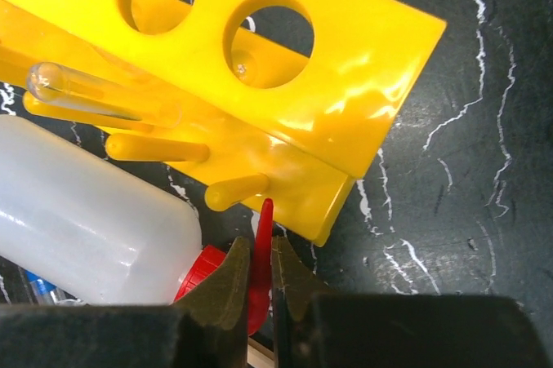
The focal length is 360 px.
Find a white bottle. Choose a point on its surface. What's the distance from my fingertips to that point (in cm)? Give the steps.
Where the fingertips would meet: pixel (249, 241), depth ≈ 14.9 cm
White bottle: pixel (90, 228), depth ≈ 13.5 cm
Forward = object depth - fingertip depth = 13.5 - 14.9 = -1.4 cm
Right of the fingertips ≈ -6.0 cm
Down from the fingertips ≈ -0.7 cm
Straight-line distance = √(forward² + right² + down²) = √((-1.4)² + (-6.0)² + (-0.7)²) = 6.2 cm
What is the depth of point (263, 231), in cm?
13.1
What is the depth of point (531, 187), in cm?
15.6
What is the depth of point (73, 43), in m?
0.174
